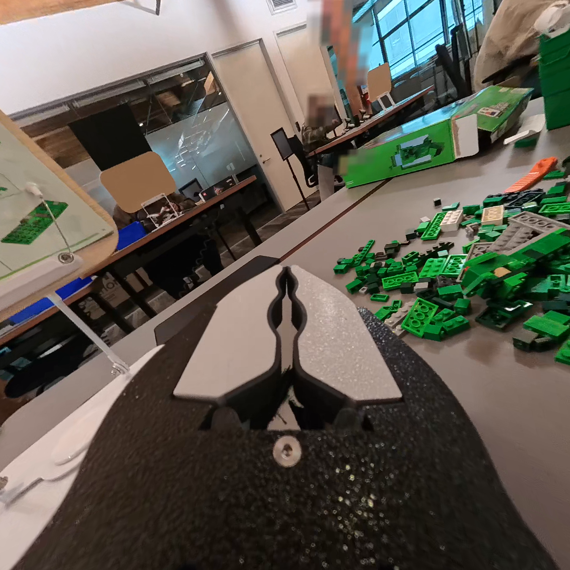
The opened box at pixel (x=432, y=148) and the grey table at pixel (x=475, y=380) differ in depth, and the closer of them is the grey table.
From the camera, the point at (x=316, y=380) is more distant than the point at (x=133, y=509) by 3 cm.
The z-distance from the camera to the point at (x=197, y=270) is 313 cm.
